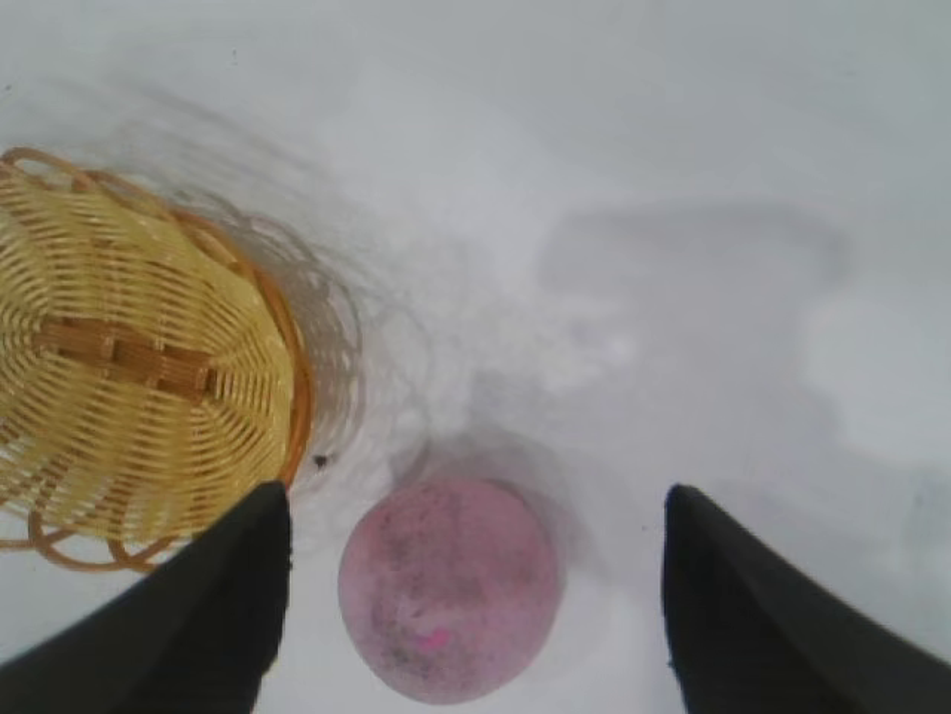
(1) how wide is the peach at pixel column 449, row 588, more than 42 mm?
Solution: Yes.
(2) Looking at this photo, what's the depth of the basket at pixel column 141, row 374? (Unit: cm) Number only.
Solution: 26.3
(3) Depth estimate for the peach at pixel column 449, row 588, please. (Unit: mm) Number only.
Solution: 199
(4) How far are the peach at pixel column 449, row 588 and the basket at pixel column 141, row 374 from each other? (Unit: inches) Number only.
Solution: 5.4
